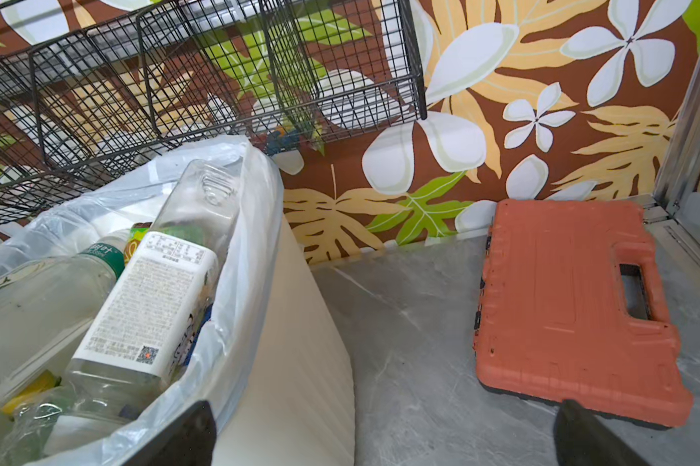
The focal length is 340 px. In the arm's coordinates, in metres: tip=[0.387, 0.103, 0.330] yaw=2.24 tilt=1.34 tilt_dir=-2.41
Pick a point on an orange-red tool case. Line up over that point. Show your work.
Orange-red tool case: at (563, 344)
Spot straight below the gripper: below the picture
Offset right in the picture ≈ 0.128 m
Offset up in the picture ≈ 0.159 m
Picture right, in the arm's axes = (cos(yaw), sin(yaw)) = (cos(2.24), sin(2.24)) = (-0.620, 0.784)
Picture up, in the arm's axes = (-sin(yaw), cos(yaw)) = (-0.784, -0.620)
Move = offset right × picture right + offset up × picture up = 0.128 × (-0.620, 0.784) + 0.159 × (-0.784, -0.620) = (-0.204, 0.002) m
Goal = tip + move = (0.387, 0.103) + (-0.204, 0.002) = (0.183, 0.105) m
Distance to move = √((-0.204)² + 0.002²) = 0.204 m
Lined up already (within 0.02 m)? 0.204 ≥ 0.02, so no
